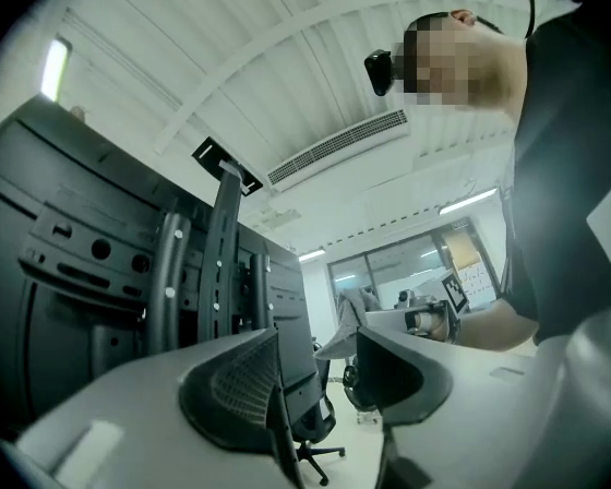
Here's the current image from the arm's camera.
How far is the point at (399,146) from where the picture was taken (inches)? I'd estimate 50.1 inches.
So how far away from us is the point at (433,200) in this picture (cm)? Looks like 260.9 centimetres.
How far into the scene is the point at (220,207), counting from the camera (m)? The depth is 0.391 metres.
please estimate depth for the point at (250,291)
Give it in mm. 377 millimetres from the camera.
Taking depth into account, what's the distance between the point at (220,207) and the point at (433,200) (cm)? Somewhere around 355.2 centimetres.
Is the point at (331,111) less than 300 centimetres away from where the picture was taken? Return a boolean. true
